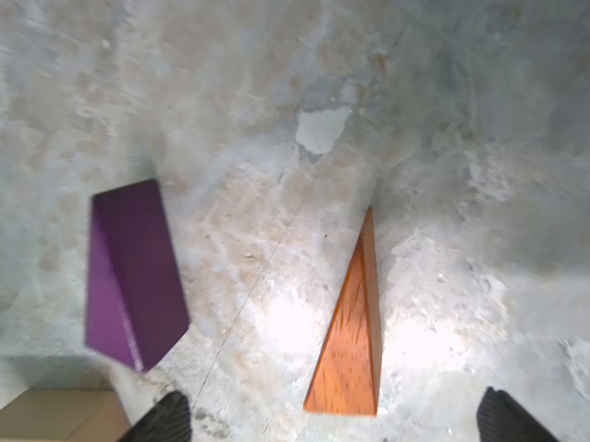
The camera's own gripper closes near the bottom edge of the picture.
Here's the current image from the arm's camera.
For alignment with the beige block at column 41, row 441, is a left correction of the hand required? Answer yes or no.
Yes

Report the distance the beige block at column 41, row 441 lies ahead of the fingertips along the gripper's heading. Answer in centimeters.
To be level with the beige block at column 41, row 441, the gripper must still advance 3.1 cm.

